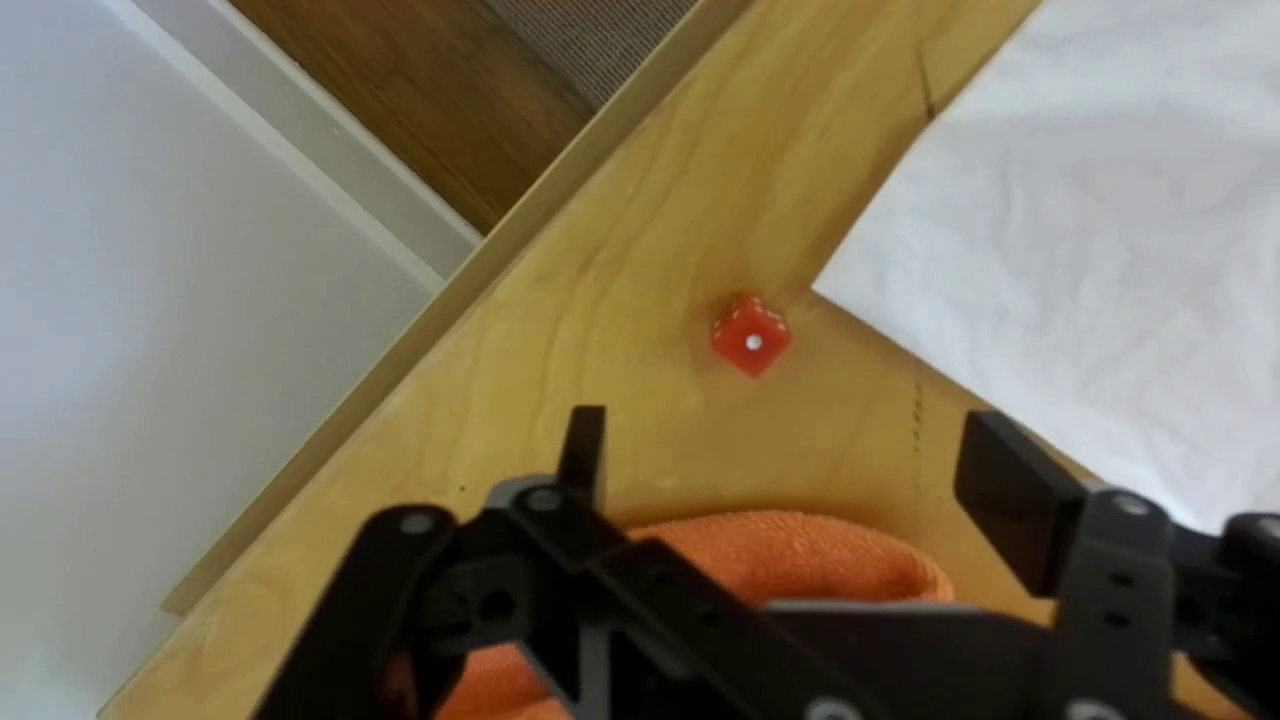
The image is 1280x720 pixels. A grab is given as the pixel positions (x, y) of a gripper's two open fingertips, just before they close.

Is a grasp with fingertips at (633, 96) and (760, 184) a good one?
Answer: No

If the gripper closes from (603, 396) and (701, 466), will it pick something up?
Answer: No

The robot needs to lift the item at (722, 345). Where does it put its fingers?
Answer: [[691, 289], [806, 371]]

